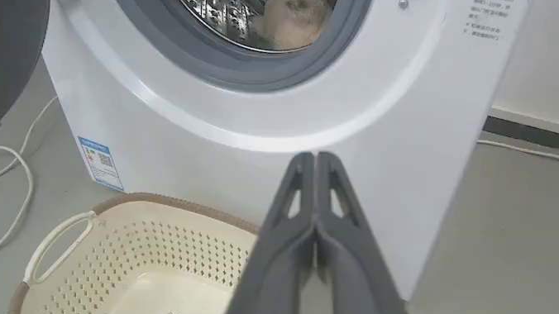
**Question:** Which is at a greater distance from the camera, the spot at [464, 97] or the spot at [122, 15]?
**Answer:** the spot at [122, 15]

**Question:** What depth does the camera see the spot at [174, 111] at?
**Answer:** 57.8 cm

**Question:** What's the range from the camera to the spot at [121, 254]?
**Answer:** 63.2 cm

